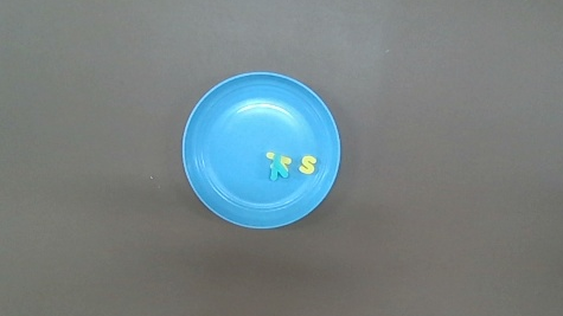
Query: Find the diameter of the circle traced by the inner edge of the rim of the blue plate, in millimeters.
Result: 185 millimetres
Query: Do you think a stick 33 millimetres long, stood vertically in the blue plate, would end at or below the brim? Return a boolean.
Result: False
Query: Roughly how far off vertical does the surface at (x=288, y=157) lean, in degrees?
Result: 82°
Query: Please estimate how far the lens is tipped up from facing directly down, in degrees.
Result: 7°
